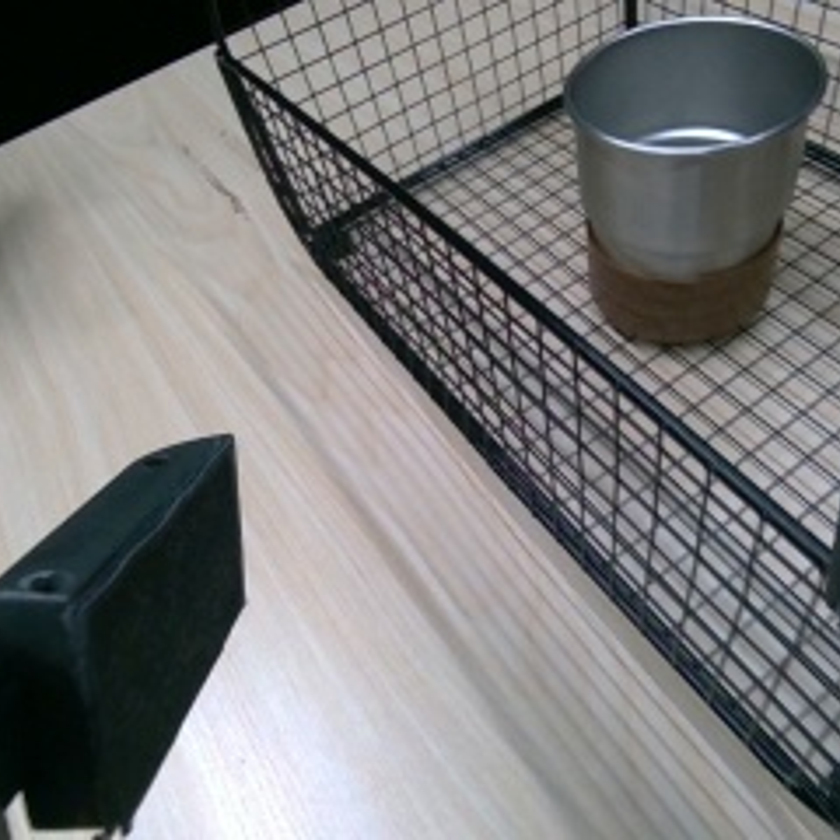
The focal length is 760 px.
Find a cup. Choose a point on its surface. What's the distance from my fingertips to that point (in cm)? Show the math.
Where the fingertips would meet: pixel (521, 464), depth ≈ 11.2 cm
Cup: pixel (691, 166), depth ≈ 21.7 cm
Ahead = object depth - fingertip depth = 21.7 - 11.2 = 10.5 cm
Right of the fingertips ≈ 5.7 cm
Down from the fingertips ≈ -7.9 cm
Total distance = √(ahead² + right² + down²) = √(10.5² + 5.7² + (-7.9)²) = 14.3 cm
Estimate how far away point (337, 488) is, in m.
0.281
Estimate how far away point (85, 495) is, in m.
0.300
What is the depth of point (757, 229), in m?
0.246
